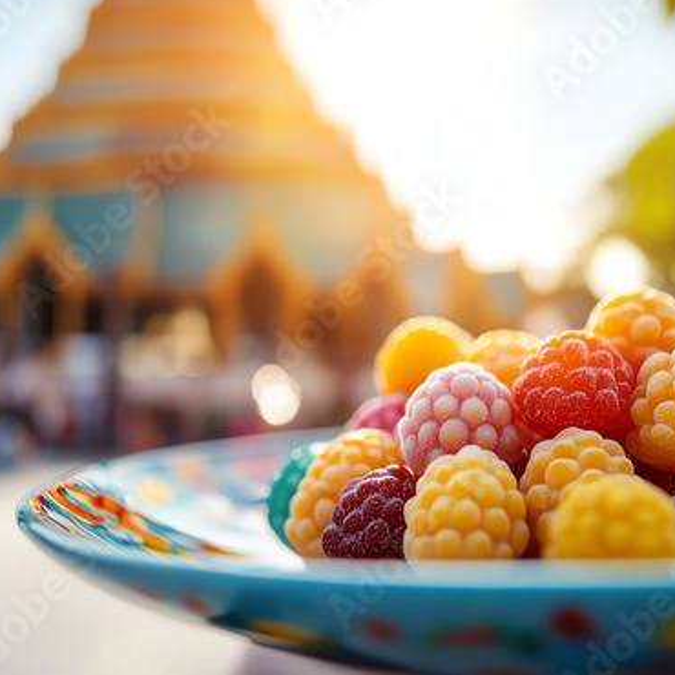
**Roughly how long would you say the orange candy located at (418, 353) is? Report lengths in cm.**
2

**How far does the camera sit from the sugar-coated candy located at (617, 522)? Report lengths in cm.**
22

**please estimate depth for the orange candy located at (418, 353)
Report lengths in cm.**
33

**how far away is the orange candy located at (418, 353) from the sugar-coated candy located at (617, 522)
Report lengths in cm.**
12

